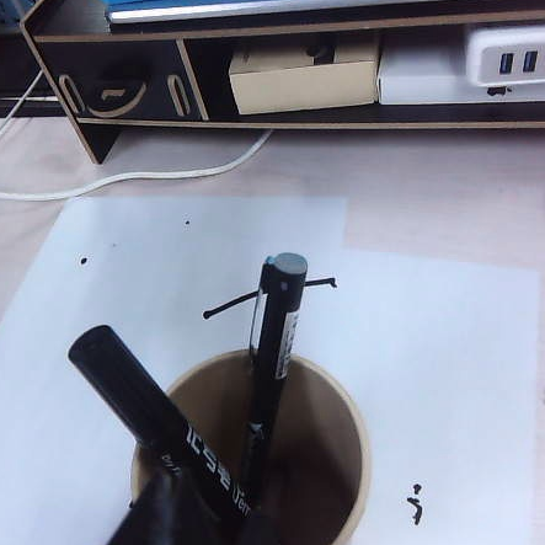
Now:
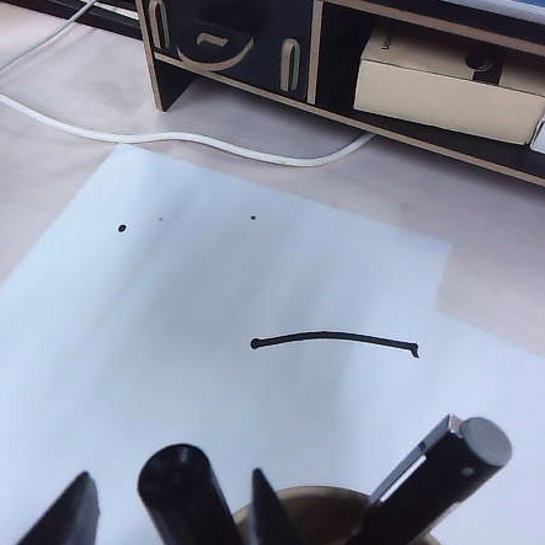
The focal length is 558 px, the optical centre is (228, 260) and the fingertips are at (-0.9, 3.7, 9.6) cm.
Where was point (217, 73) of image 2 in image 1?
[125, 118]
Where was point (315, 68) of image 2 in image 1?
[197, 91]
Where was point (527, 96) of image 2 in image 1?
[359, 64]
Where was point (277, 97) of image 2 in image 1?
[178, 123]
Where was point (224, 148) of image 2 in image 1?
[153, 176]
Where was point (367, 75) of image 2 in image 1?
[238, 85]
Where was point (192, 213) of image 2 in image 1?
[138, 233]
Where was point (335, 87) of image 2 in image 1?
[225, 104]
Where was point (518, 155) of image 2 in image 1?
[375, 112]
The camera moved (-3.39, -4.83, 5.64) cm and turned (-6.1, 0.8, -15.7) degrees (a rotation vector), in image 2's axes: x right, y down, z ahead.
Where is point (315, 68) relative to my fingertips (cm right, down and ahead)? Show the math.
Match in image 1: (197, 91)
Lens distortion: small
Corrected for the turn = (197, 91) rotated by (6.1, -0.8, 15.7) degrees = (245, 21)
Shift in x = 245 − 315 = -70 px
Pixels from centre = 245 − 228 = 17 px
Depth = (focal length × move right − pixels from centre × move ahead) / shift = (558 × (-3.39) − 17 × 5.64) / (-70) = (-1891.62 − 95.88) / (-70) = -1987.5 / (-70) = 28.4 cm
Right of the camera = (x − centre x) × depth / focal length = (315 − 228) × 28.4 / 558 = 4.4 cm
Down from the camera = (y − centre y) × depth / focal length = (68 − 260) × 28.4 / 558 = -9.8 cm
From the fingertips = (right, down, depth) − fingertips = (4.4, -9.8, 28.4) − (-0.9, 3.7, 9.6) = (5.3, -13.5, 18.8) cm
Between the fingers? no
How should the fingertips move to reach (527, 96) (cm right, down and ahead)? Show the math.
Match in image 1: (359, 64)
Lens distortion: small
Corrected for the turn = (359, 64) rotated by (6.1, -0.8, 15.7) degrees = (414, 40)
Shift in x = 414 − 527 = -113 px
Pixels from centre = 414 − 228 = 186 px
Depth = (focal length × move right − pixels from centre × move ahead) / shift = (558 × (-3.39) − 186 × 5.64) / (-113) = (-1891.62 − 1049.04) / (-113) = -2940.66 / (-113) = 26.0 cm
Right of the camera = (x − centre x) × depth / focal length = (527 − 228) × 26.0 / 558 = 13.9 cm
Down from the camera = (y − centre y) × depth / focal length = (96 − 260) × 26.0 / 558 = -7.6 cm
From the fingertips = (right, down, depth) − fingertips = (13.9, -7.6, 26.0) − (-0.9, 3.7, 9.6) = (14.8, -11.3, 16.4) cm
Between the fingers? no
